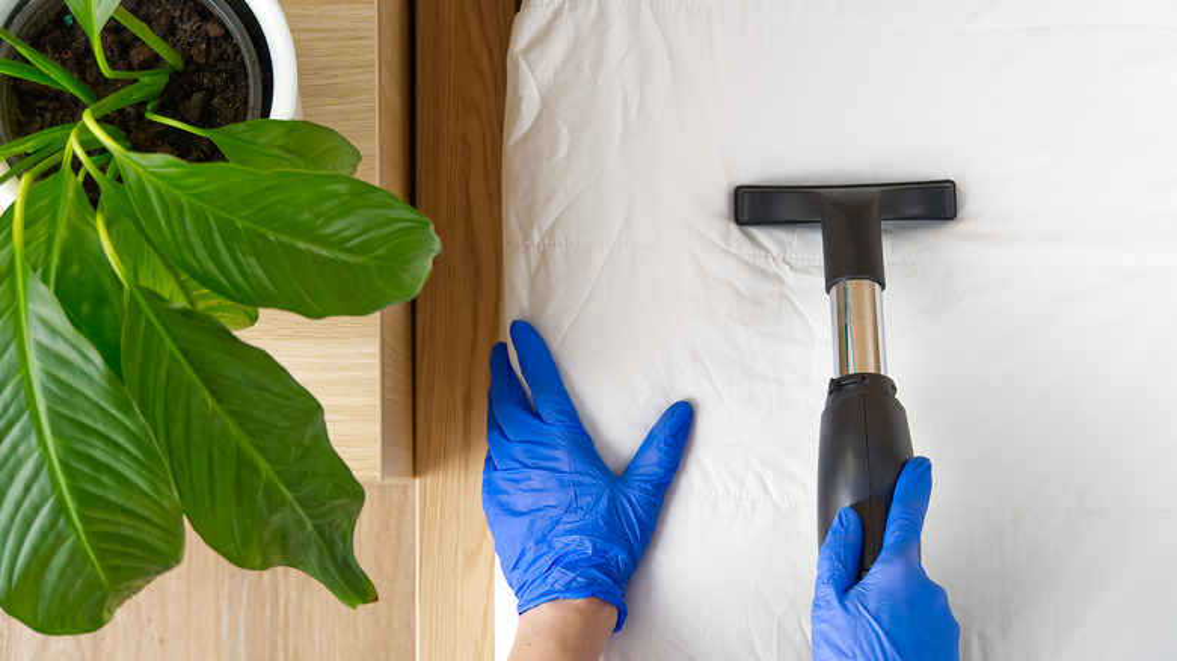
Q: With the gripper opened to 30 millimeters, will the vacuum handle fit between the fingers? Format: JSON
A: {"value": false}
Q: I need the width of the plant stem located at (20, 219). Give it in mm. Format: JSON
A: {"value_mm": 5}
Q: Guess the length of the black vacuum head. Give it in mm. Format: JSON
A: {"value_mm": 166}
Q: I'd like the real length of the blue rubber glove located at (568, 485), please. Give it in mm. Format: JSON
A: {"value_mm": 251}
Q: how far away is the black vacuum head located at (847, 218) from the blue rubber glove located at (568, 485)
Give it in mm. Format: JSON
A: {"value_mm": 294}
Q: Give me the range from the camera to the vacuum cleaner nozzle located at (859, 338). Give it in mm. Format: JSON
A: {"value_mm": 810}
